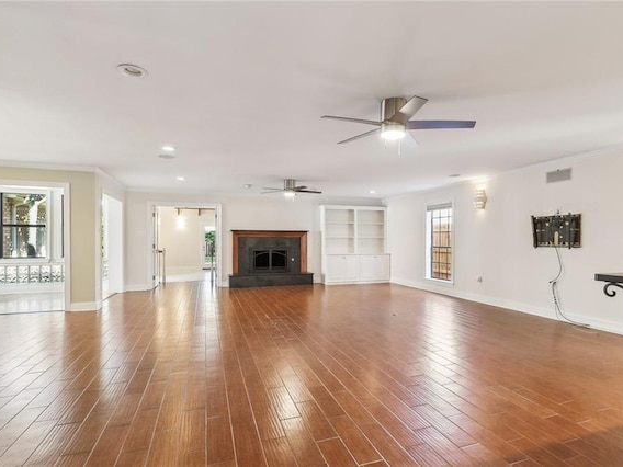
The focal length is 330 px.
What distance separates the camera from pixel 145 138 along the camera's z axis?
13.0 feet

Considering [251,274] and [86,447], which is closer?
[86,447]

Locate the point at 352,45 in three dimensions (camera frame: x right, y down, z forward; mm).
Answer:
(254, -1159, 2002)

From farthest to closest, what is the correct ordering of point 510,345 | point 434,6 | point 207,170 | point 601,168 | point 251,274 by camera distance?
point 251,274, point 207,170, point 601,168, point 510,345, point 434,6

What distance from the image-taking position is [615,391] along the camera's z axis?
8.52 feet

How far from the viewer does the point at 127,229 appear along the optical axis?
26.5 feet

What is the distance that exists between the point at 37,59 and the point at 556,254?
6.45m

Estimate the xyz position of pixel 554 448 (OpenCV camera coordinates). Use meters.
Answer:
(1.45, 1.28, 1.91)

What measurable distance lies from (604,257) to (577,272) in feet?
1.40

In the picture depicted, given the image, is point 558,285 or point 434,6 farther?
point 558,285

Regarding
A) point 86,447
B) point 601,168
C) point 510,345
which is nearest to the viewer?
point 86,447

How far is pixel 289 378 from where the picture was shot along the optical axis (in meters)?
2.91

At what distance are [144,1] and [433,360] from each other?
11.9 feet

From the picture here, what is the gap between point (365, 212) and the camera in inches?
384

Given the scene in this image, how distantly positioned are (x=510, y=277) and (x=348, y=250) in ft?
15.4

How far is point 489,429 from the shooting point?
6.96 ft

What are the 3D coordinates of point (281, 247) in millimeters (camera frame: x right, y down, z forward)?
(-838, 381, 9140)

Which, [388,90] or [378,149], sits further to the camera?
[378,149]

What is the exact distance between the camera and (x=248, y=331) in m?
4.43

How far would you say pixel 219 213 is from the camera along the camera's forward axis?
347 inches

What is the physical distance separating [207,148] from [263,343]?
2.63m

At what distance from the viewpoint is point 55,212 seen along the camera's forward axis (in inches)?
316

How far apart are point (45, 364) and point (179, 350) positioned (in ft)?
3.99
